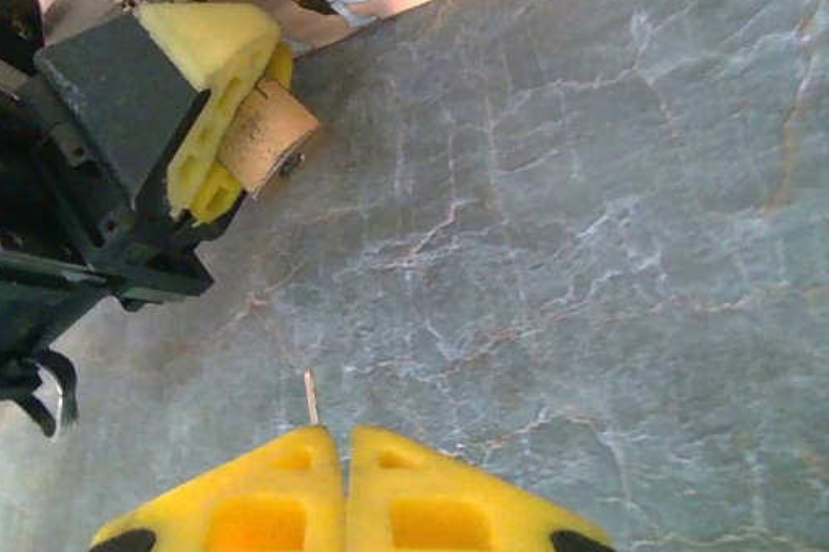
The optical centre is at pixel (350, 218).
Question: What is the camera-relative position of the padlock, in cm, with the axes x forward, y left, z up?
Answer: [18.6, 2.4, 2.4]

